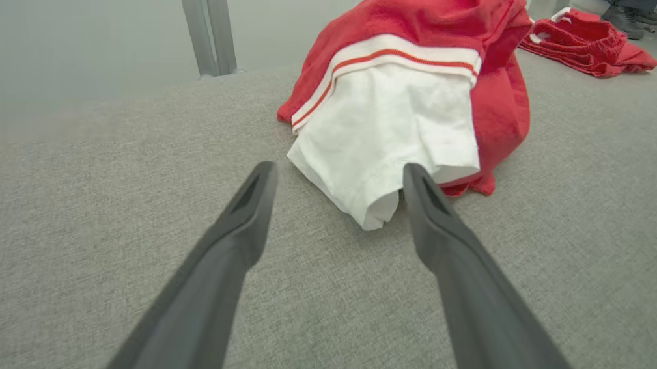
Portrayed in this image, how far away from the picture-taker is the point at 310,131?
0.658 feet

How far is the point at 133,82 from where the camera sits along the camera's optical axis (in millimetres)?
579

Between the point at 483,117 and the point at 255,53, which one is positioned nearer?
the point at 483,117

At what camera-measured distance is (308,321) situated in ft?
0.520

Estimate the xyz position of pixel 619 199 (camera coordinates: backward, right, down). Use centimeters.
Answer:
(-22.9, 21.6, 1.2)

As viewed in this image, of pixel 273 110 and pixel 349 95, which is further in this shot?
pixel 273 110

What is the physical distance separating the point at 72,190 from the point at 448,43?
0.254m

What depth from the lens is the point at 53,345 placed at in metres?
0.144

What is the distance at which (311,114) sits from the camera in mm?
230

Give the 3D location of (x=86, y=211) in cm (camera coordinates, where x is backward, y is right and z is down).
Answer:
(-19.8, -15.2, 1.7)

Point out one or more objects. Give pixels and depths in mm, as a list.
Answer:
- garment (415, 81): 157 mm

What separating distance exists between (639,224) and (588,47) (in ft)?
0.948

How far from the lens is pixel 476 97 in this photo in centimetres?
17.1

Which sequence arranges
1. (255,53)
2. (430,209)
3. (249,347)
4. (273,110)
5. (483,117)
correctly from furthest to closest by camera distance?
(255,53) > (273,110) > (483,117) > (249,347) > (430,209)

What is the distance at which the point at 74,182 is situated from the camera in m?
0.216

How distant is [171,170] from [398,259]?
166 mm

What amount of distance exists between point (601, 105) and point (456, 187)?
256mm

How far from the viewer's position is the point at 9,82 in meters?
0.485
